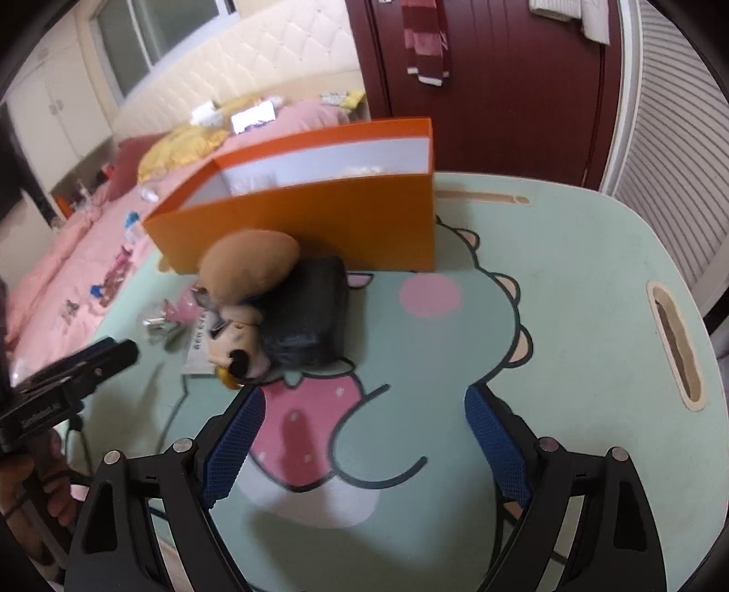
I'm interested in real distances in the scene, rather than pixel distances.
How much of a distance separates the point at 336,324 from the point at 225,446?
0.243ft

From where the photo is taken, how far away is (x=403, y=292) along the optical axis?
168 millimetres

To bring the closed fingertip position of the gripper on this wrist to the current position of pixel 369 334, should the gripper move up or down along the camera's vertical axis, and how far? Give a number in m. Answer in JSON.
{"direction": "up", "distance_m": 0.023}

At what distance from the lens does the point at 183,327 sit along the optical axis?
0.605 feet

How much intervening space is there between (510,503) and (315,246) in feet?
0.59

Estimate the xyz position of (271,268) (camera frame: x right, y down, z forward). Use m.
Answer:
(-0.044, -0.019, 0.127)

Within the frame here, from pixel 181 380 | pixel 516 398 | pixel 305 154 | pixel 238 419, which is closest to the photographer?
pixel 238 419

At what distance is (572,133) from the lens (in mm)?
543

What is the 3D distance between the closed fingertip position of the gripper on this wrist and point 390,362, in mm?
19

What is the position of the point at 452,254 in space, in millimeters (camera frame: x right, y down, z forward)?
(60, -38, 183)

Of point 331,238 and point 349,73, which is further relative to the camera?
point 349,73

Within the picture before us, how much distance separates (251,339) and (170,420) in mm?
86

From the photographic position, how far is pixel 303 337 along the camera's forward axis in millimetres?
125

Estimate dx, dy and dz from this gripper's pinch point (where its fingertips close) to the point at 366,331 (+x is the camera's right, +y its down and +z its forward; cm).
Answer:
(0.0, -2.4, 2.6)

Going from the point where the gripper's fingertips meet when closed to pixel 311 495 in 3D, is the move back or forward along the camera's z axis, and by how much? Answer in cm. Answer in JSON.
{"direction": "back", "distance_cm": 2.6}

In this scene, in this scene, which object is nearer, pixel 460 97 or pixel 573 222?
pixel 573 222

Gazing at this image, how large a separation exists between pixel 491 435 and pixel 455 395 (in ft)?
0.13

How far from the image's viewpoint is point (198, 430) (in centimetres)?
12.9

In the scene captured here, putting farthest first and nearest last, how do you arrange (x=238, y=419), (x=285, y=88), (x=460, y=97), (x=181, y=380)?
1. (x=285, y=88)
2. (x=460, y=97)
3. (x=181, y=380)
4. (x=238, y=419)

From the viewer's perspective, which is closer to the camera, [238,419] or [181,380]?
[238,419]

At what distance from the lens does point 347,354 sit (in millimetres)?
148

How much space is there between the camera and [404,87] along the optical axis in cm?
65.5

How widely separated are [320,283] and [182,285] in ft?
0.55

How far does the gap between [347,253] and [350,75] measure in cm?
86.0

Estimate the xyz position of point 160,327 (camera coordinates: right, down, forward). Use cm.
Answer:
(-14.5, 1.3, 16.2)

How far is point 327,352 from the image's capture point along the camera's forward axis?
0.13 m

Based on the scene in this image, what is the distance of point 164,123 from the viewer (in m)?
0.95
